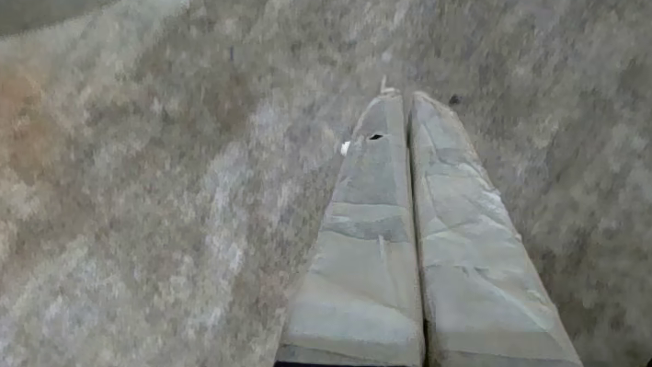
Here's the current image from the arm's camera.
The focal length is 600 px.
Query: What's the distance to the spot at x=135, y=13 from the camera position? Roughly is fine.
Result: 65 cm
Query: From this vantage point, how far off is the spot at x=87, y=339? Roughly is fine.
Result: 61 cm
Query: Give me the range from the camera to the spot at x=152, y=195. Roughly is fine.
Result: 63 cm
